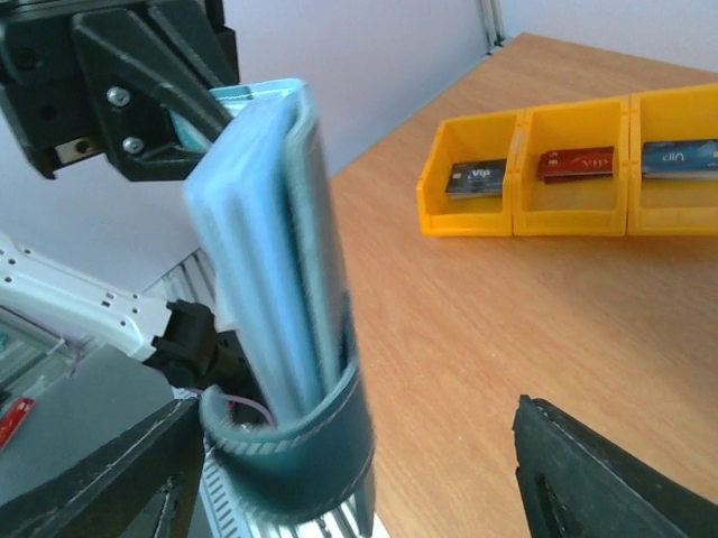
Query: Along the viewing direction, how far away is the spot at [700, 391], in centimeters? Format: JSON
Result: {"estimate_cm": 39.0}
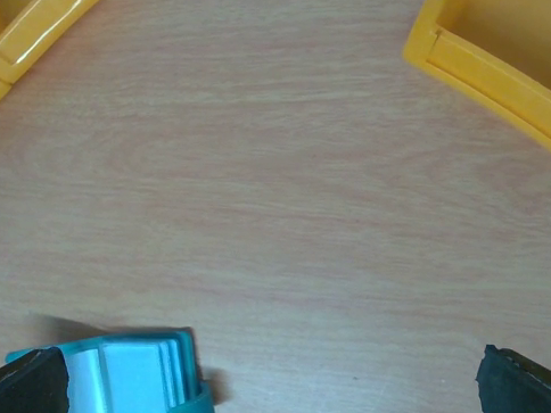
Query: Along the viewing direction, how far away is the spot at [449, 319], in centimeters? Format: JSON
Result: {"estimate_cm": 29.2}
